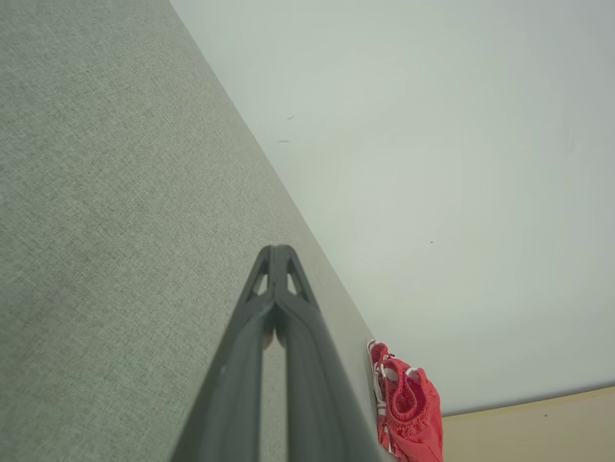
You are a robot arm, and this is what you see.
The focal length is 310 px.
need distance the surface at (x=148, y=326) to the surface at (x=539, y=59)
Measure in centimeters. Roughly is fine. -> 67 cm
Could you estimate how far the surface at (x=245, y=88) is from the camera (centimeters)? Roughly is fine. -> 54 cm
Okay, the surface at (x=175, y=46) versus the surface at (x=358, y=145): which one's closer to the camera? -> the surface at (x=175, y=46)
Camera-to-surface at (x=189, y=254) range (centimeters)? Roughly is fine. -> 23 cm
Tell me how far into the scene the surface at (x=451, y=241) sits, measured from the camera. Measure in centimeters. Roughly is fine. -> 71 cm
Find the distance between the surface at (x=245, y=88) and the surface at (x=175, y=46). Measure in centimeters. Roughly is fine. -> 20 cm
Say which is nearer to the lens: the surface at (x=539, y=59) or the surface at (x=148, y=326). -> the surface at (x=148, y=326)
